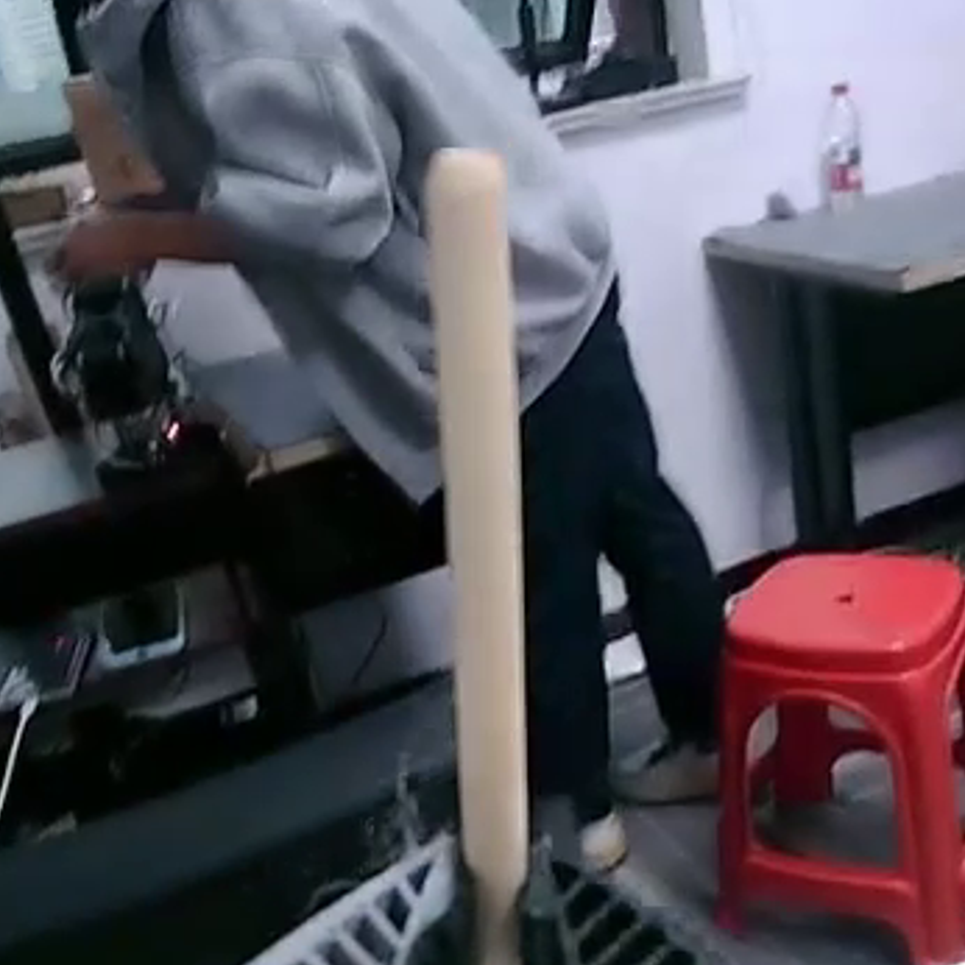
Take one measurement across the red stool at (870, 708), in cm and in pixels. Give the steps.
Real size ≈ 47.1 cm
Endpoints: (868, 915), (873, 555)
Size in pixels = √((873 - 868)² + (915 - 555)²) = 360 px
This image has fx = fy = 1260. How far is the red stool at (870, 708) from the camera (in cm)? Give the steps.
Distance from the camera = focal length × real size / size in pixels = 1260 × 47.1 / 360 = 164.8 cm
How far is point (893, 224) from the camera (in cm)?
218.2
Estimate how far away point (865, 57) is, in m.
2.375
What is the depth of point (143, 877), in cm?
47.6
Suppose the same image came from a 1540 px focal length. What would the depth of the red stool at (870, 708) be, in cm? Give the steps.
Distance from the camera = focal length × real size / size in pixels = 1540 × 47.1 / 360 = 201.5 cm
